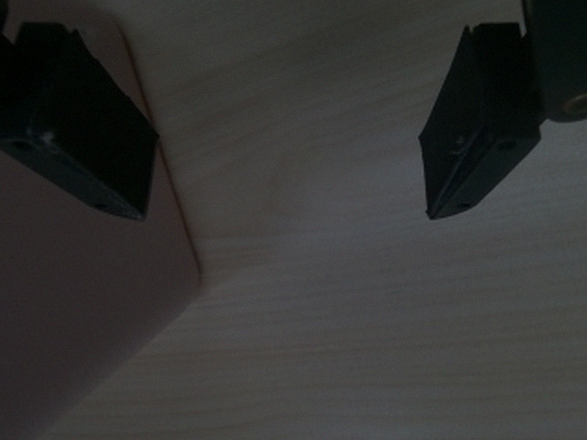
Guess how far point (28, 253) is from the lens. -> 135 mm.
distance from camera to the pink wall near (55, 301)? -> About 138 mm.
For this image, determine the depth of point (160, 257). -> That's 180 mm.
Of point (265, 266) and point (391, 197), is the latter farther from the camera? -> No.
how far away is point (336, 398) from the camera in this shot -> The depth is 194 mm.
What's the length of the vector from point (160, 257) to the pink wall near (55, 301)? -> Approximately 48 mm.
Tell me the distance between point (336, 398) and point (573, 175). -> Close to 144 mm.
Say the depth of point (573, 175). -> Somewhere near 136 mm.
